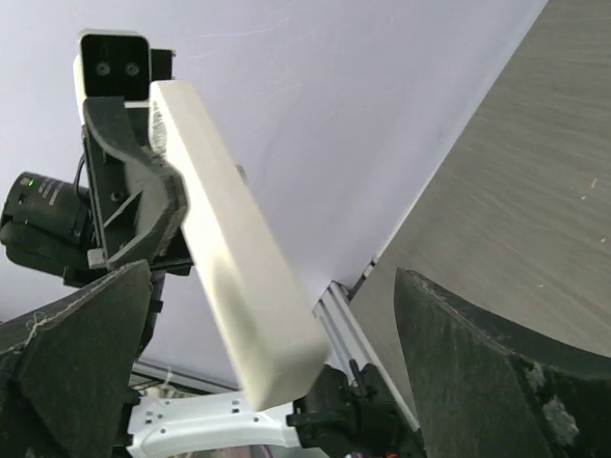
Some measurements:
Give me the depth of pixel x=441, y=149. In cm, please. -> 74.7
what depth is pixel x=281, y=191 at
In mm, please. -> 751
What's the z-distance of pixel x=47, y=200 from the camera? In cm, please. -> 29.5
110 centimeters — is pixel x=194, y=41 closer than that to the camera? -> Yes
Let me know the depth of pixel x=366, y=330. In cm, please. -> 71.0
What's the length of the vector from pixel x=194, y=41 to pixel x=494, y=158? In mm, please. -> 444
